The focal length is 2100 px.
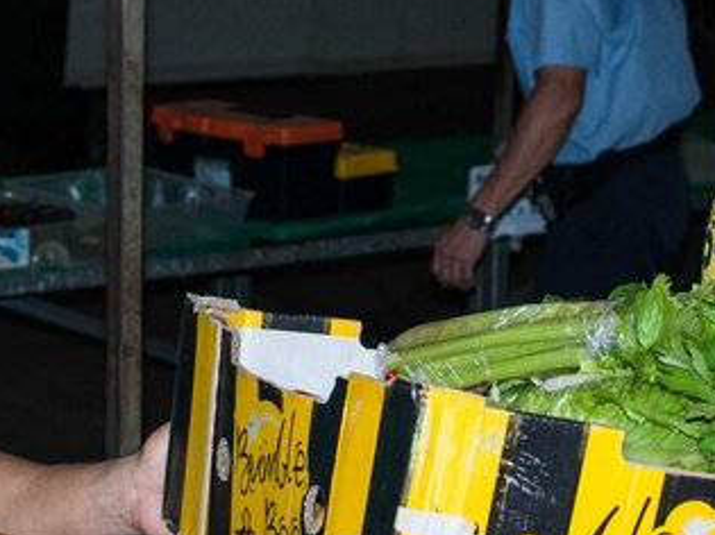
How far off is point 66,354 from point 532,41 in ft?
11.1

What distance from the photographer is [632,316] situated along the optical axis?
2.14 m

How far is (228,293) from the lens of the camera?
654 centimetres

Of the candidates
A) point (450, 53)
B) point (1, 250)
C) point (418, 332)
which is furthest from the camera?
point (450, 53)

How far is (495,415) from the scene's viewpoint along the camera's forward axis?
191 centimetres

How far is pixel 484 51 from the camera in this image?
16.1m

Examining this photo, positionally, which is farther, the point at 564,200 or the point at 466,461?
the point at 564,200

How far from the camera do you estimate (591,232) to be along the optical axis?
607 cm

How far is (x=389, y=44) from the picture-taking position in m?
15.5

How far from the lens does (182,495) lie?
2294 mm

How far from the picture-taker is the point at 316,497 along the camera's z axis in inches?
79.8

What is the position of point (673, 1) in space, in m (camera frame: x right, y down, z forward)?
(0.93, -0.78, 6.15)

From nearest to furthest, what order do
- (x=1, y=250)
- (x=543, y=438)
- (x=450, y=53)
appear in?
1. (x=543, y=438)
2. (x=1, y=250)
3. (x=450, y=53)

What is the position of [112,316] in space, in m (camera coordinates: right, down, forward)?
(-0.48, 0.09, 4.10)

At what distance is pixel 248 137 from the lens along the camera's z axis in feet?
20.4

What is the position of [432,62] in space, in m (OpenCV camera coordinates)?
(0.56, -1.54, 15.76)

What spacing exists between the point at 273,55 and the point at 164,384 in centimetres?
704

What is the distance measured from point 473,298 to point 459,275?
0.85 meters

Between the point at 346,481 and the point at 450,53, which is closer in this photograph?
the point at 346,481

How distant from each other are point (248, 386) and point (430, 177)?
4.90m

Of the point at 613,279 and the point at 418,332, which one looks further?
the point at 613,279

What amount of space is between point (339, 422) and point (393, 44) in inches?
537

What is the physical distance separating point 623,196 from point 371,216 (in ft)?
2.56
